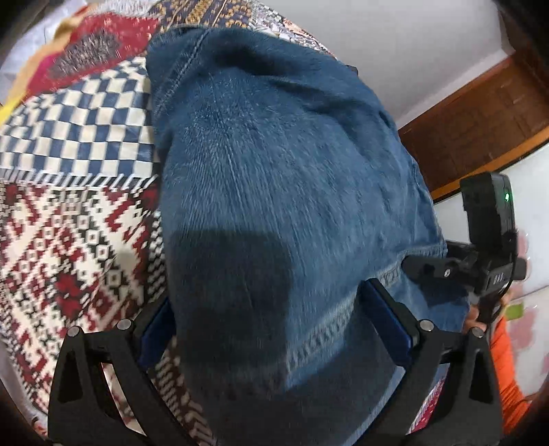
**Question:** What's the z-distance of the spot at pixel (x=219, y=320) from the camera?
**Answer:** Roughly 7.6 cm from the viewpoint.

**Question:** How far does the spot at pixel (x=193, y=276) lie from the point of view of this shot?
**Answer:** 8.0 cm.

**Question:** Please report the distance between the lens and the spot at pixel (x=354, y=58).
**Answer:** 108.2 cm or so.

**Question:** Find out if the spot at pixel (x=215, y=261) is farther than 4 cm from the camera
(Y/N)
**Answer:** Y

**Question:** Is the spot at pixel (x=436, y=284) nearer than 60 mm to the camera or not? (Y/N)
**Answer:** N

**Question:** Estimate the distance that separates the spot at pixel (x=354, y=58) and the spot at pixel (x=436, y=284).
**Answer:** 159.5 cm or so.

